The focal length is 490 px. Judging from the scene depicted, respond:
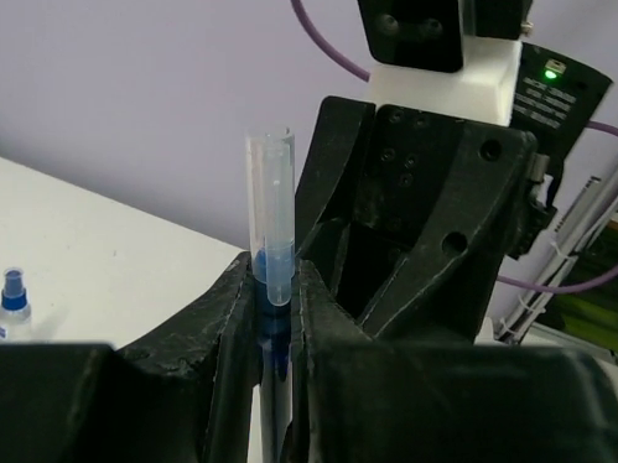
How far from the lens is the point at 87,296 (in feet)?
2.07

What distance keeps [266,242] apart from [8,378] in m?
0.09

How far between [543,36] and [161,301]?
609 mm

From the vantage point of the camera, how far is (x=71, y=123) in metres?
0.81

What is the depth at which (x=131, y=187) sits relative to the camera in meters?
0.85

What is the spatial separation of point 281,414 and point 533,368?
5.37 inches

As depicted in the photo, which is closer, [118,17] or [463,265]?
[463,265]

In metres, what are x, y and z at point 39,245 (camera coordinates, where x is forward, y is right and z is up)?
(0.679, -0.385, -0.020)

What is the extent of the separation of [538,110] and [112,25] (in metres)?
0.68

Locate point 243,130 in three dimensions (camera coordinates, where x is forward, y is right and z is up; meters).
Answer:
(0.763, -0.104, 0.160)

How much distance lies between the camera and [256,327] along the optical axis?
131 mm

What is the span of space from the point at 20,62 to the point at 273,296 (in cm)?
84.9

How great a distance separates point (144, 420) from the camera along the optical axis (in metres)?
0.05

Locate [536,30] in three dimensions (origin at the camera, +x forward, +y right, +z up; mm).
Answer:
(610, 288, 255)

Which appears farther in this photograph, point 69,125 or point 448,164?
point 69,125

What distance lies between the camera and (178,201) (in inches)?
33.36

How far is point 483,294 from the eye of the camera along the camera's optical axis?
175 mm

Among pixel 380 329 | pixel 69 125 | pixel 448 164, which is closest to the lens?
pixel 380 329

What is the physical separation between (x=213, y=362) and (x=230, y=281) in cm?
4.8

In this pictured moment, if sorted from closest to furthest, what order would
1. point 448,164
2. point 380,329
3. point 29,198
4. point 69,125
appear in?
point 380,329, point 448,164, point 29,198, point 69,125

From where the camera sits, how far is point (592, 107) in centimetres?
22.8

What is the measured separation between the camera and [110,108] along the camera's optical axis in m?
0.79

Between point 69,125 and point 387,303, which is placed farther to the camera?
point 69,125
